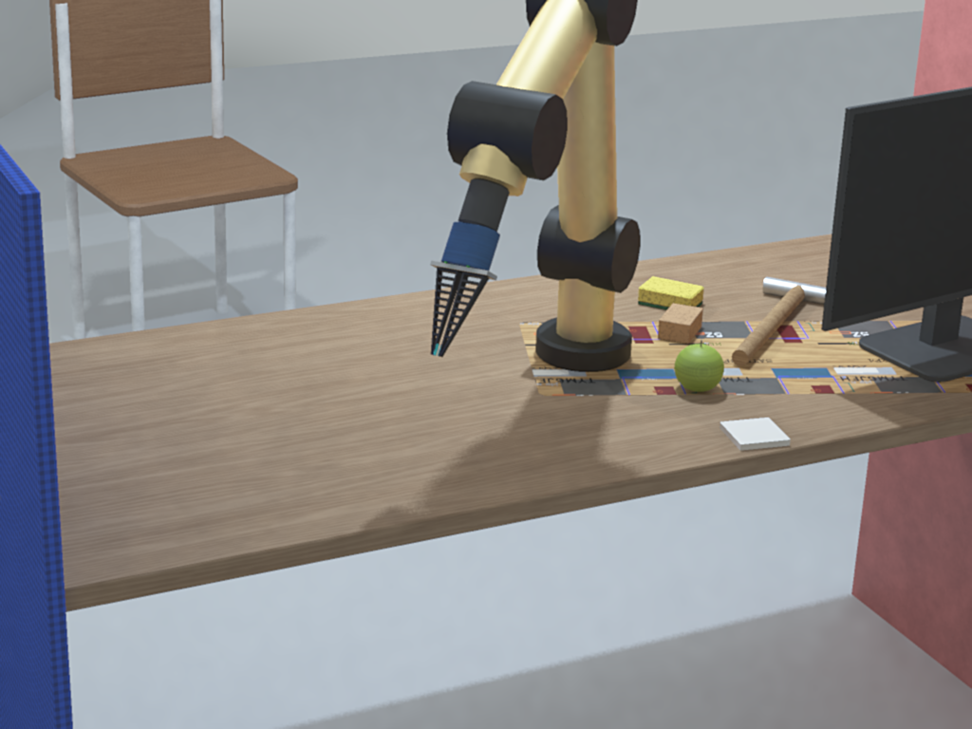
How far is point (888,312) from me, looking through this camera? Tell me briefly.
Around 2.68 m.

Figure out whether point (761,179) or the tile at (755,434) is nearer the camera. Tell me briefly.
Looks like the tile at (755,434).

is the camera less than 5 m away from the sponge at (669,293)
Yes.

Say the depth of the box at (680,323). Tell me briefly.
Roughly 2.77 m from the viewpoint.

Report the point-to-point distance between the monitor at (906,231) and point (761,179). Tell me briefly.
Close to 3.40 m.

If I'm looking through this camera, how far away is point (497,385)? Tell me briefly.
The depth is 2.62 m.

